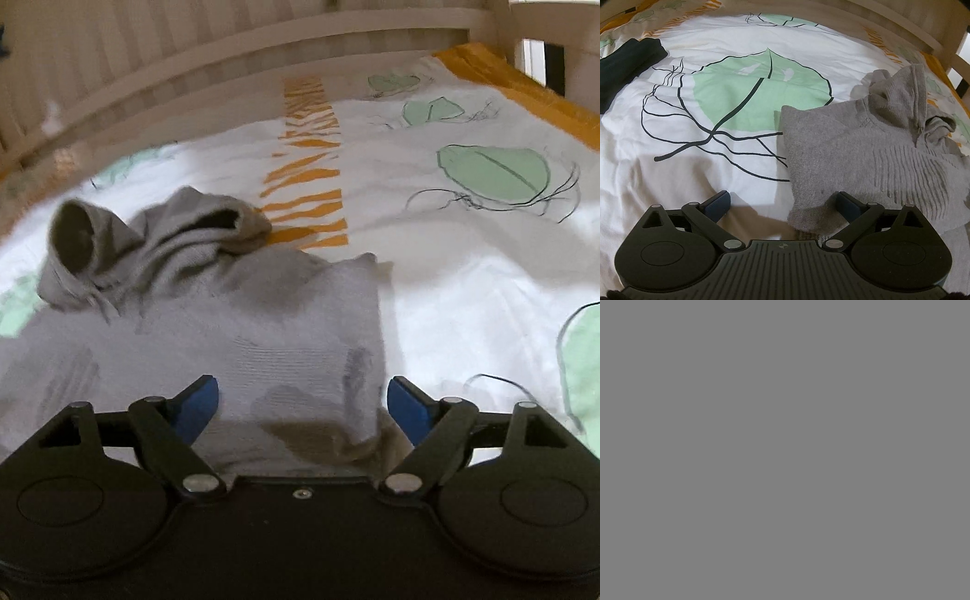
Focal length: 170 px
camera to point column 915, row 109 longer than camera to point column 810, row 195? Yes or no?
yes
I need to know which is nearer the camera, the grey hooded sweater near column 866, row 148 or point column 843, row 28.
grey hooded sweater near column 866, row 148
At what distance from the camera does point column 823, row 269 appear? Report lengths in centimeters. Digits only.
4.8
how about point column 760, row 166, is it farther than 6 centimetres from the camera
Yes or no?
yes
is point column 923, row 116 nearer to camera compared to point column 876, row 170
Yes or no?
no
